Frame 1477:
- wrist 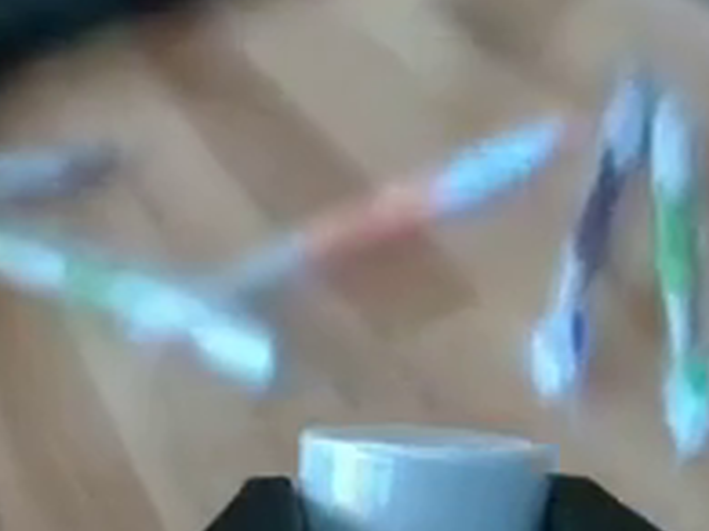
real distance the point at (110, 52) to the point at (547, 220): 29.8 cm.
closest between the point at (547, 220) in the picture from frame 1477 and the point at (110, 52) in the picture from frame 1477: The point at (547, 220) in the picture from frame 1477.
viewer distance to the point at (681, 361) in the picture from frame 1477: 37.1 cm.
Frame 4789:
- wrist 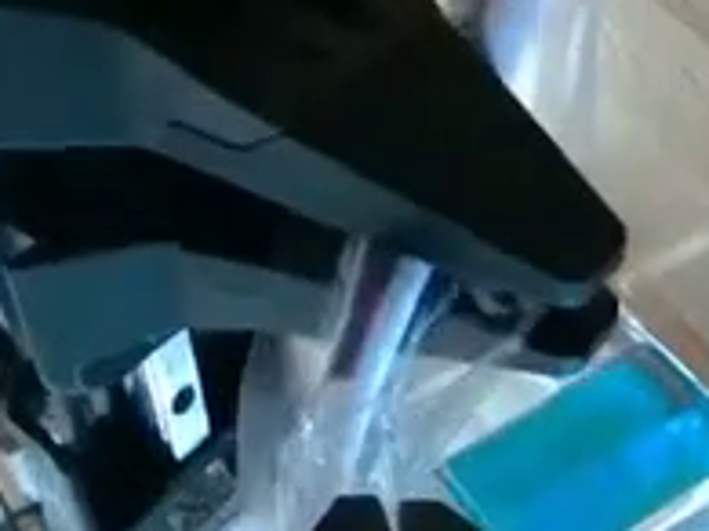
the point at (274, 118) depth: 13.0 cm.
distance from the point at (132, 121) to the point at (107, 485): 9.1 cm.
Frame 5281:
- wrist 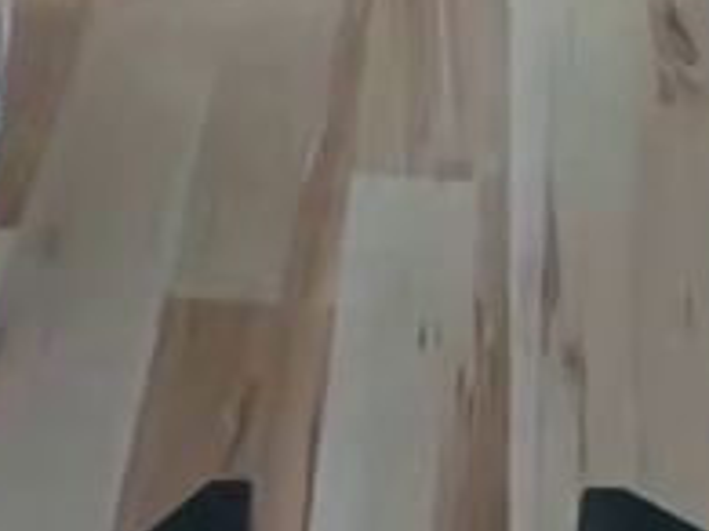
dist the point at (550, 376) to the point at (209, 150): 11.9 cm.
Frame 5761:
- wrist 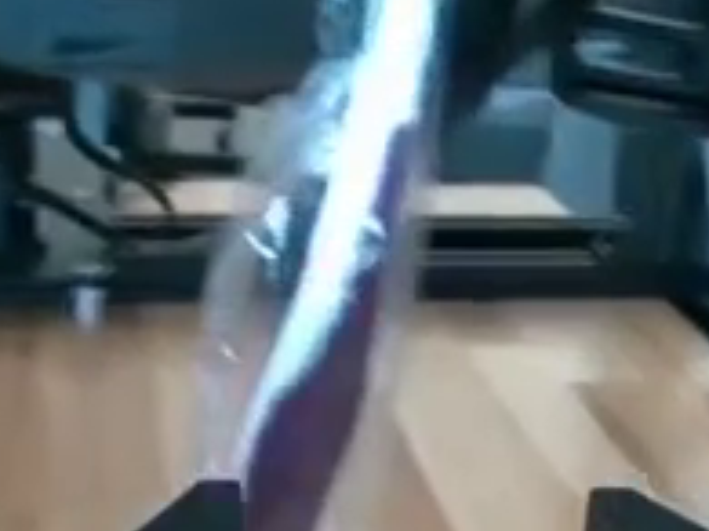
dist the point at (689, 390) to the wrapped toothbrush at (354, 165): 48.2 cm.
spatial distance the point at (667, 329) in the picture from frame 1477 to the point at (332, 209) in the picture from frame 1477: 15.2 cm.
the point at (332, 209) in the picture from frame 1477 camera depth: 48.6 cm.
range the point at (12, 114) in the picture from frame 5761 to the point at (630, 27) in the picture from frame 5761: 40.3 cm.
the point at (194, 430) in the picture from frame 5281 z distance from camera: 27.8 cm.
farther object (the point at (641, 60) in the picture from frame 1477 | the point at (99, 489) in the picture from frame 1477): The point at (641, 60) in the picture from frame 1477.
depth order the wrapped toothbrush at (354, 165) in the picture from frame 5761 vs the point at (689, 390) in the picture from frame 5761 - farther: The point at (689, 390) in the picture from frame 5761.
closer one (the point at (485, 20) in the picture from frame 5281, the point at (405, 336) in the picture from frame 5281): The point at (405, 336) in the picture from frame 5281.
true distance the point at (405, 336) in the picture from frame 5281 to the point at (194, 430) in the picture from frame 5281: 5.9 cm.
